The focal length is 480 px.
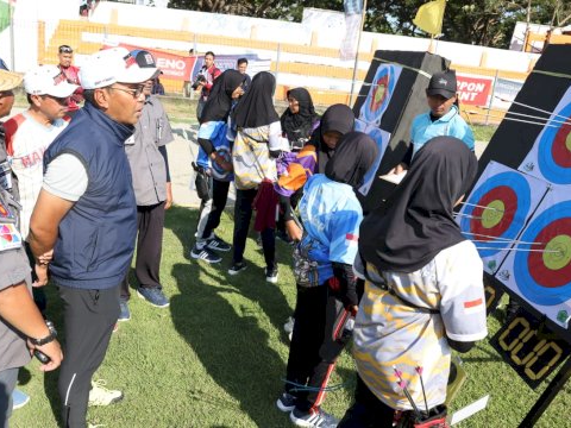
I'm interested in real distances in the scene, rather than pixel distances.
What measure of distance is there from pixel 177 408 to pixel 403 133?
340 centimetres

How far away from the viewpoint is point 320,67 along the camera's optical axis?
1775cm

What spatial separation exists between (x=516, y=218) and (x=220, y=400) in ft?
7.07

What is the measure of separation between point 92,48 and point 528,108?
16.7 m

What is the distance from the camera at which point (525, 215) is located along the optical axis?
2.82m

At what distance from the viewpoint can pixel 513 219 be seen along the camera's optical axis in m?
2.89

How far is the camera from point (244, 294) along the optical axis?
4.53 m

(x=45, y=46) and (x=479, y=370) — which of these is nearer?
(x=479, y=370)

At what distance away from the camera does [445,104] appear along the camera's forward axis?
420 centimetres

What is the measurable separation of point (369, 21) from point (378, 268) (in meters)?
39.4

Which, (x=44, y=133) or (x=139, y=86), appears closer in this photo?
(x=139, y=86)

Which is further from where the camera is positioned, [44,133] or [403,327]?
[44,133]

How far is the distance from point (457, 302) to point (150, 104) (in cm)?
307

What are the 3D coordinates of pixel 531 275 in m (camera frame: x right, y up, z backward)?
(1.33, -0.33, -2.65)

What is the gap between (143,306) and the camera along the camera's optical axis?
4126 millimetres

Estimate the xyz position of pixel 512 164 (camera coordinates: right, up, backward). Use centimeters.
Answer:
(144, 31, -309)

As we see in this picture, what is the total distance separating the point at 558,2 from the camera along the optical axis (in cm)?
3244

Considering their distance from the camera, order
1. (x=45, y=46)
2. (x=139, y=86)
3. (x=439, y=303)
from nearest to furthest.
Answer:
(x=439, y=303) → (x=139, y=86) → (x=45, y=46)

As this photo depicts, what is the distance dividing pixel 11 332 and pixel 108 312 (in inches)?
25.2

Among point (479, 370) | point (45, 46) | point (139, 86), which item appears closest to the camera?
point (139, 86)

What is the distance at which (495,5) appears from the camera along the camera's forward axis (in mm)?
33078

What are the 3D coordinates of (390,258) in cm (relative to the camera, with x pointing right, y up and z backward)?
(40, -17, -185)

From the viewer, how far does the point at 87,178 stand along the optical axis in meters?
2.07
